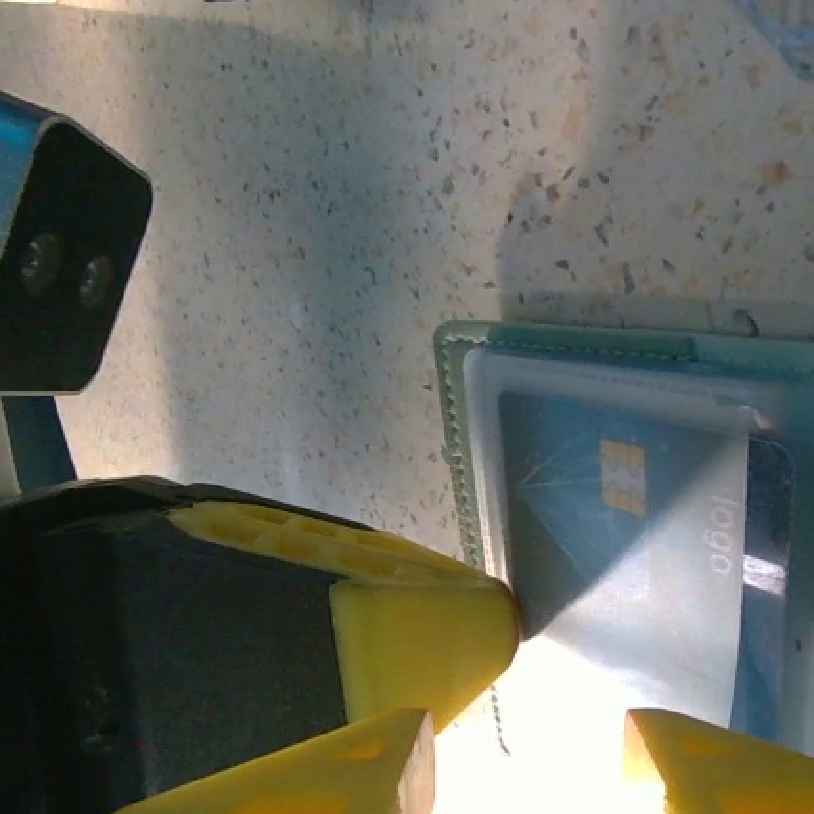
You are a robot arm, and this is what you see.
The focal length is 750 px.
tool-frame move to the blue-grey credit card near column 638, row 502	right by 17 mm, up by 18 mm and forward by 30 mm
